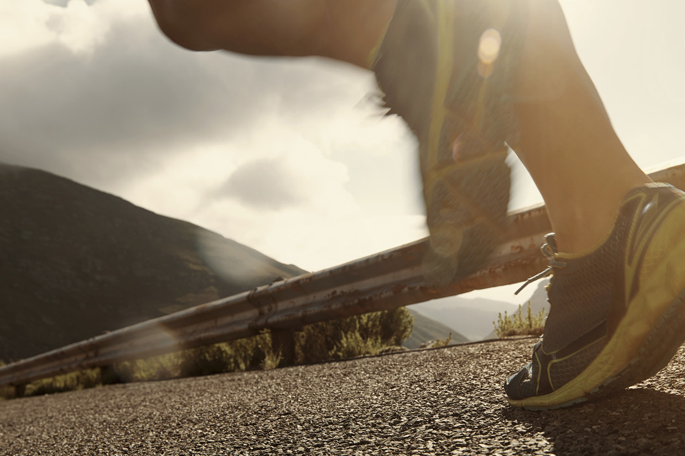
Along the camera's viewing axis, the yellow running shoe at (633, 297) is 51.3 centimetres out.
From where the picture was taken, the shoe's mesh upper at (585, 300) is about 55.3 centimetres away.
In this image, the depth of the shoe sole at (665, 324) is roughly 50.0 centimetres.
